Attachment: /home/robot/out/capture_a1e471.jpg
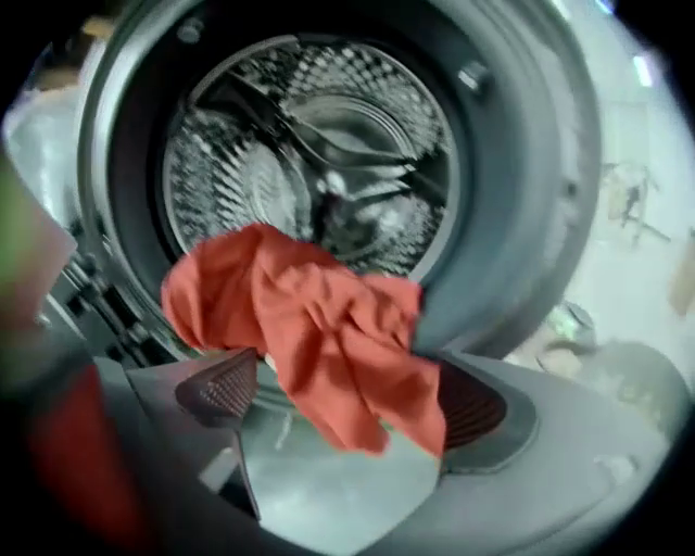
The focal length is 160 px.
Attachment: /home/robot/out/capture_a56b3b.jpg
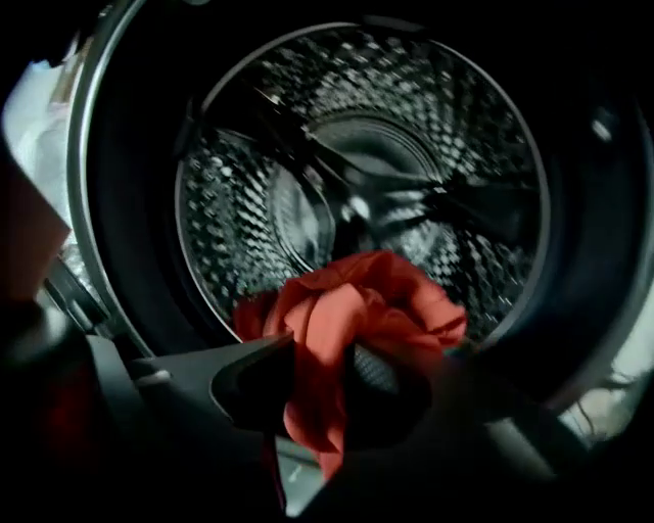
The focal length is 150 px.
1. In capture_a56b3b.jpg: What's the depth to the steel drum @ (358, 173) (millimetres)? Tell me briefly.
Close to 361 mm.
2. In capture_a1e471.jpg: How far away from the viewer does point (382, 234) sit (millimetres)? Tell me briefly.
Maybe 502 mm.
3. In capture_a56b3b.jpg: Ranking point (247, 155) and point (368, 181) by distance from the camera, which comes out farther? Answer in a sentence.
Point (368, 181) is the farther one.
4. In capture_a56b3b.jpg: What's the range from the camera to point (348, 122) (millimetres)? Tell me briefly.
Looks like 310 mm.
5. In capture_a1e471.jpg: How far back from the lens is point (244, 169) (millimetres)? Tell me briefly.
379 mm from the camera.
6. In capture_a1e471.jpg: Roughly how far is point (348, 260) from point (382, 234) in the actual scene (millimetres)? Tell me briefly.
Estimated: 144 mm.
